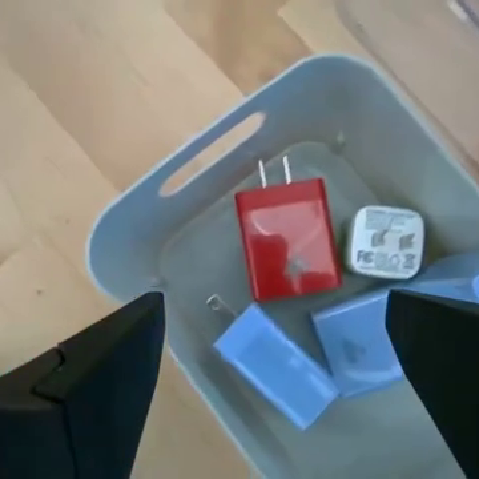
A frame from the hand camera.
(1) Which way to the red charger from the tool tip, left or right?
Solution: Right
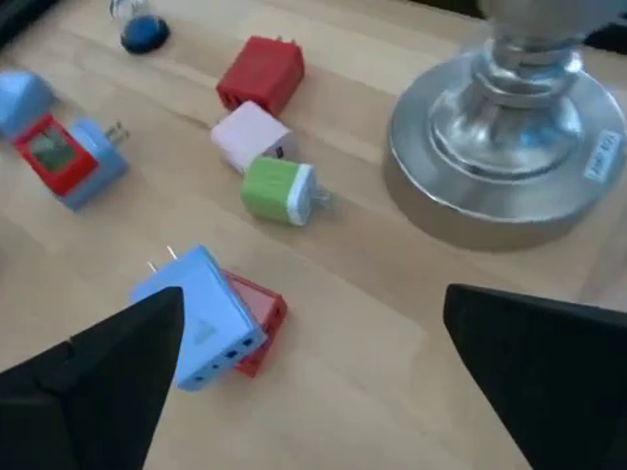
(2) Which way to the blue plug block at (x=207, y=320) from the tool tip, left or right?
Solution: Left
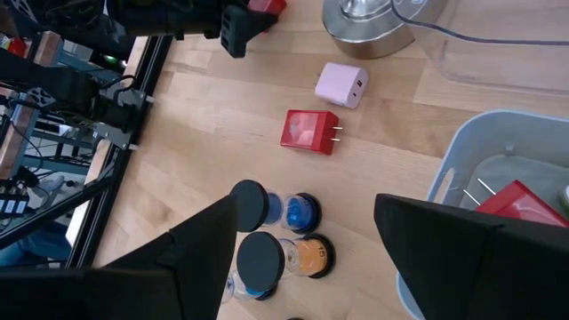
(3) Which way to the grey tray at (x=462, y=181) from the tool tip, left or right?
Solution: Right
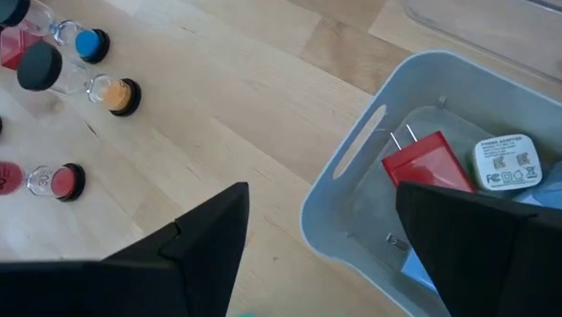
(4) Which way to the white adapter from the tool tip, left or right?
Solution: Right
